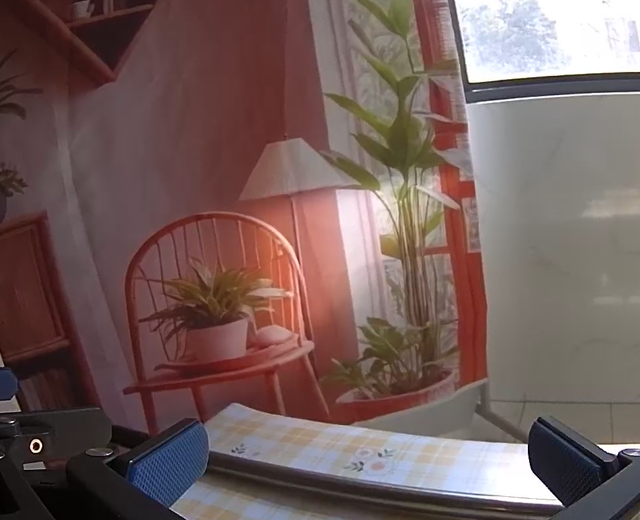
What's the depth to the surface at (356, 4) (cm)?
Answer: around 107.5 cm
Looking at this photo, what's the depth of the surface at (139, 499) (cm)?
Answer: around 7.2 cm
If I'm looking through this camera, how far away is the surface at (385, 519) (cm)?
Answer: around 47.8 cm
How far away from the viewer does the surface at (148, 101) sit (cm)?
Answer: around 97.6 cm
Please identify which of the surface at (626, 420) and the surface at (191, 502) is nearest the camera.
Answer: the surface at (191, 502)
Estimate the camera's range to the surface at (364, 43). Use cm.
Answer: around 109.5 cm
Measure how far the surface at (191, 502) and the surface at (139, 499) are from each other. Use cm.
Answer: around 56.7 cm
